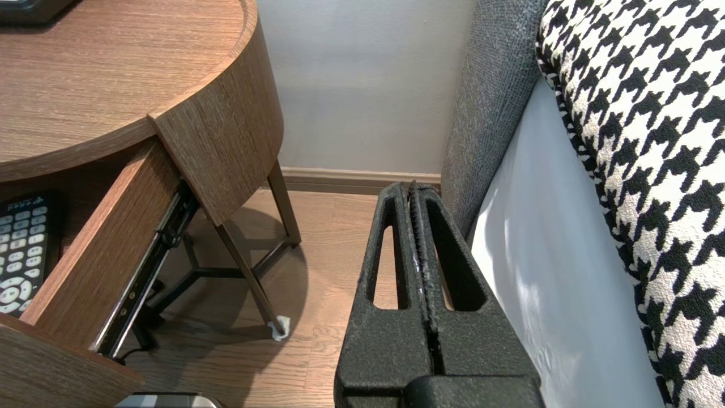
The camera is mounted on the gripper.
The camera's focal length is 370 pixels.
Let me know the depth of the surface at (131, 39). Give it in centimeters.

About 36.7 centimeters

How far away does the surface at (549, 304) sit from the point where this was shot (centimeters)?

About 28.1 centimeters

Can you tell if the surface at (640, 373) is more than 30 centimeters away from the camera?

No

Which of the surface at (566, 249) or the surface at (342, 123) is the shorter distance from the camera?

The surface at (566, 249)

